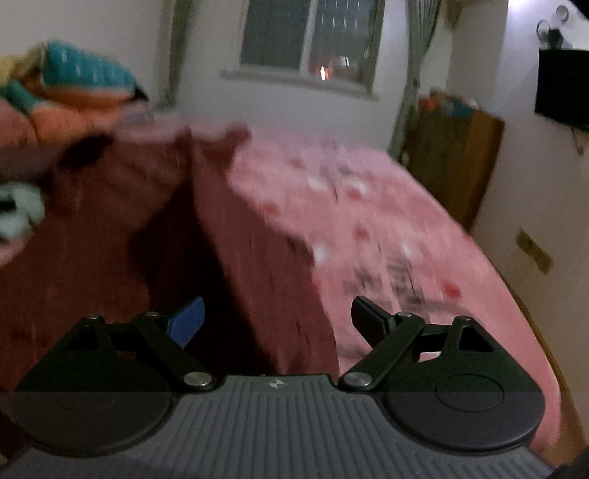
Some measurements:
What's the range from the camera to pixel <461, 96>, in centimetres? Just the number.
183.2
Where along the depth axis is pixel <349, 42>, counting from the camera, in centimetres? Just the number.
215.9
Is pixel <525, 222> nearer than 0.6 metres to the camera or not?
no
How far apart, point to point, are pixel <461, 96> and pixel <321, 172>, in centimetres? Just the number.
200.0
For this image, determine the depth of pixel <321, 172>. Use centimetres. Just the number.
89.4
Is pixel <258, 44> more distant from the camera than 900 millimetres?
yes
